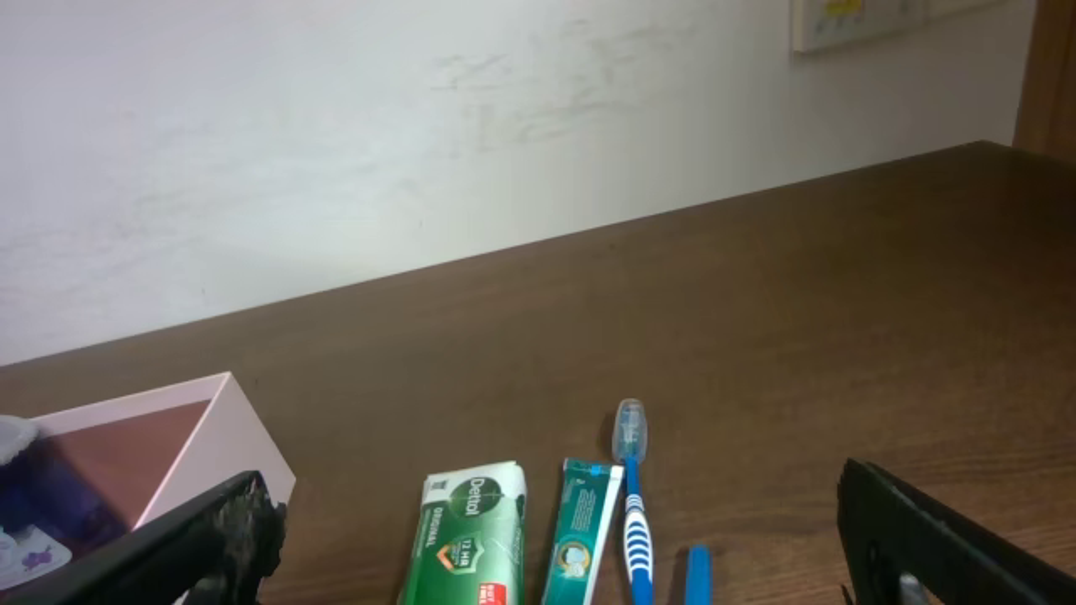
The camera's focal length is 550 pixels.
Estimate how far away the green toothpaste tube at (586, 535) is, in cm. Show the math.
Real size: about 2.5 cm
Endpoints: (555, 530), (606, 539)
Apparent size = sqrt((606 - 555)^2 + (539 - 530)^2) = 52 px
Distance from the camera = focal length * real size / apparent size = 550 * 2.5 / 52 = 26.4 cm
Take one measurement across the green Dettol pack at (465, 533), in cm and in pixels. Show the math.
Real size: about 5.2 cm
Endpoints: (418, 532), (522, 535)
Apparent size = sqrt((522 - 418)^2 + (535 - 532)^2) = 104 px
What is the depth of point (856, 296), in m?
0.414
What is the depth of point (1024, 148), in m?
0.616
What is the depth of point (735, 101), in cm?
57.8
